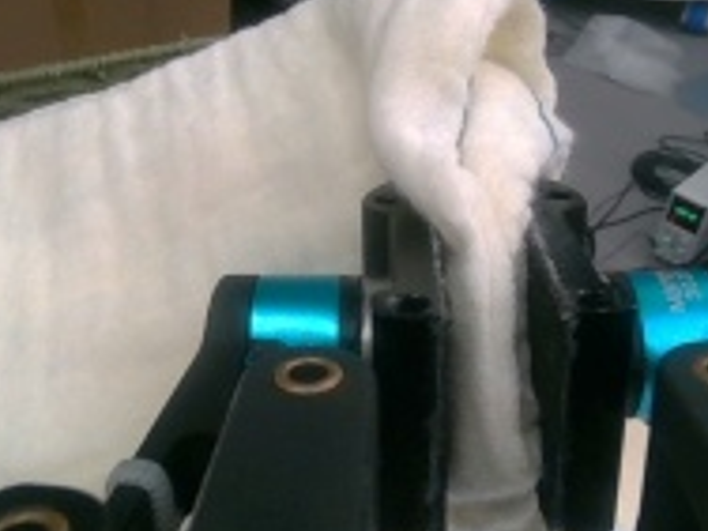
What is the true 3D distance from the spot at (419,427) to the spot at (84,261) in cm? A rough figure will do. 9
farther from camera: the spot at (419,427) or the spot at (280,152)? spot at (280,152)
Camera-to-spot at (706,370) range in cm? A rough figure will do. 7
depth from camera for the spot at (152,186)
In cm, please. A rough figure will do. 15
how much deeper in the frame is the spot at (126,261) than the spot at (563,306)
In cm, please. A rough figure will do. 7
